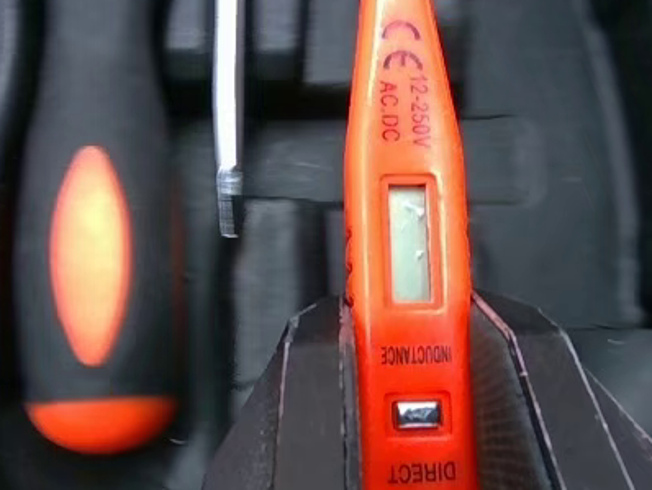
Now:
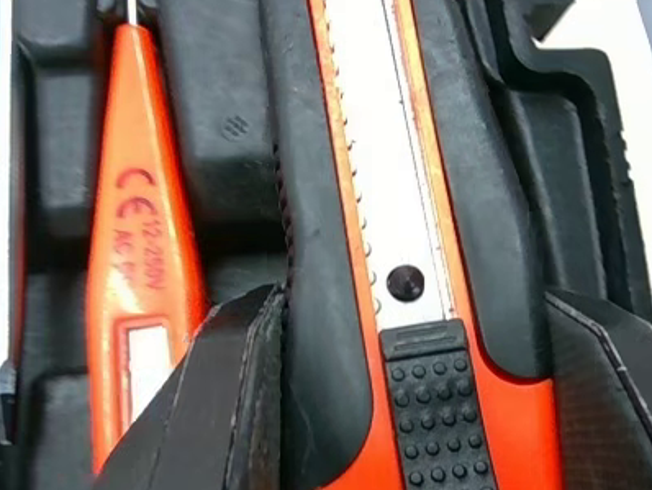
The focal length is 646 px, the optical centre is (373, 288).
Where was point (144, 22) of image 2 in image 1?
out of view
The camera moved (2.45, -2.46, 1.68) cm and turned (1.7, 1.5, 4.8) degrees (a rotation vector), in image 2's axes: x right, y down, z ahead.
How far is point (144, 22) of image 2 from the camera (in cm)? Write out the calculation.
In image 1: out of view, so can't triangulate
Estimated depth ≈ 11.2 cm
